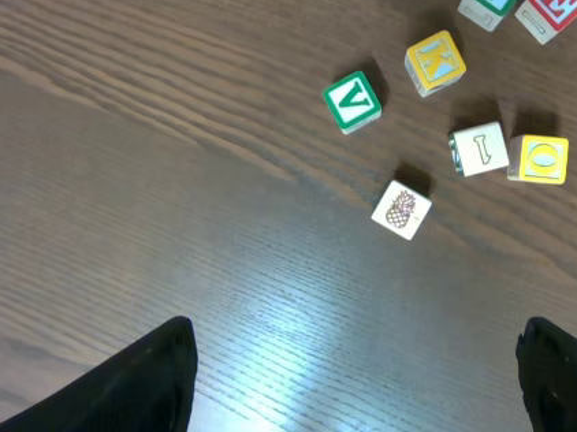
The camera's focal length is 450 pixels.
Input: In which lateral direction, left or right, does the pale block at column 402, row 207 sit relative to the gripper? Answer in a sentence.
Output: To grasp the pale block at column 402, row 207, the jaws have to slide right.
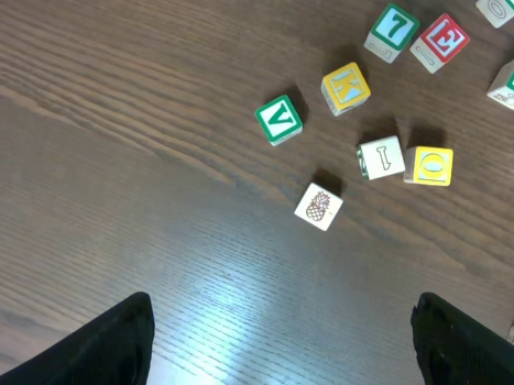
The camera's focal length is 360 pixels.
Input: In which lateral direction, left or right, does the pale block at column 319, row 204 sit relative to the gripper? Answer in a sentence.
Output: To grasp the pale block at column 319, row 204, the jaws have to slide right.
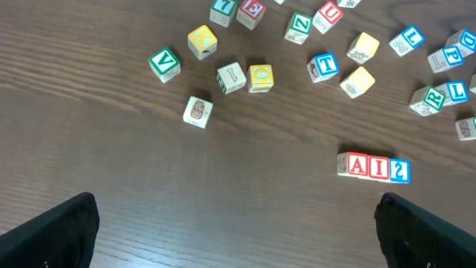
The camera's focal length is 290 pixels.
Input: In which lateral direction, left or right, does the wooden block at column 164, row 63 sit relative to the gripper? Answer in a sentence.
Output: To grasp the wooden block at column 164, row 63, the jaws have to slide left.
